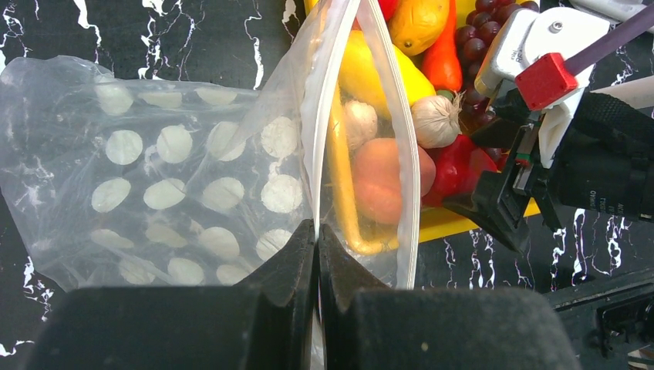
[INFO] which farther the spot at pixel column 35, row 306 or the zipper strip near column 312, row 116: The spot at pixel column 35, row 306
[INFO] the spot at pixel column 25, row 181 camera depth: 26.0 centimetres
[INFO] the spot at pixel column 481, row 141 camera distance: 31.7 centimetres
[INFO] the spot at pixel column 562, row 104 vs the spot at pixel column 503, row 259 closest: The spot at pixel column 562, row 104
